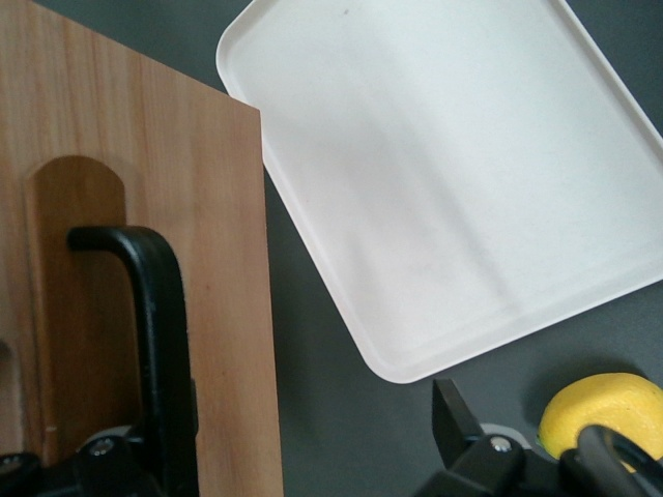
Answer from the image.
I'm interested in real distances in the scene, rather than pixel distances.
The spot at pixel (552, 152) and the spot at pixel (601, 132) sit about 3 cm from each other.
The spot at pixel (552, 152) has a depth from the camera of 29 cm.
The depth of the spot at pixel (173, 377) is 11 cm.
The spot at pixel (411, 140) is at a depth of 34 cm.
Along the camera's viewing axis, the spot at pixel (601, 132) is 28 cm out.
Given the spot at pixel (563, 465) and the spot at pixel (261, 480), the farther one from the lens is the spot at pixel (261, 480).
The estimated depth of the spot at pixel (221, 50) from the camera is 40 cm.
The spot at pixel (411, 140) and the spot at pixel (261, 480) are 27 cm apart.
